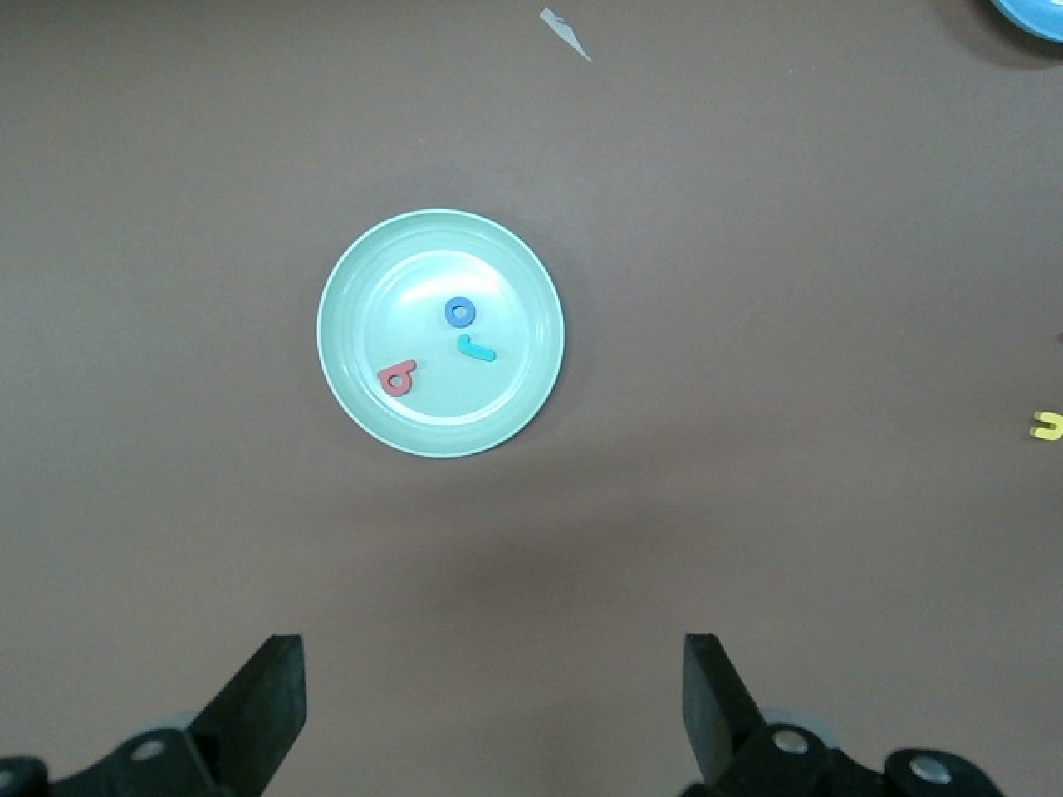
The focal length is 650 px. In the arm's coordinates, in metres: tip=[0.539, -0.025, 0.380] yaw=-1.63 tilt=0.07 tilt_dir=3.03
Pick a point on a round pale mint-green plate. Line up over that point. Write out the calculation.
Round pale mint-green plate: at (477, 389)
Where the gripper would land: (525, 412)
Error right in the image ≈ -0.040 m
Error up in the image ≈ 0.018 m
Image right, in the arm's axes = (cos(yaw), sin(yaw)) = (cos(-1.63), sin(-1.63)) = (-0.059, -0.998)
Image up, in the arm's axes = (-sin(yaw), cos(yaw)) = (0.998, -0.059)
Move = error right · image right + error up · image up = -0.040 · (-0.059, -0.998) + 0.018 · (0.998, -0.059) = (0.020, 0.039) m
Goal = tip + move = (0.539, -0.025) + (0.020, 0.039) = (0.559, 0.014) m
Length of the move = √(0.020² + 0.039²) = 0.044 m
Lined up already (within 0.02 m)? 0.044 ≥ 0.02, so no
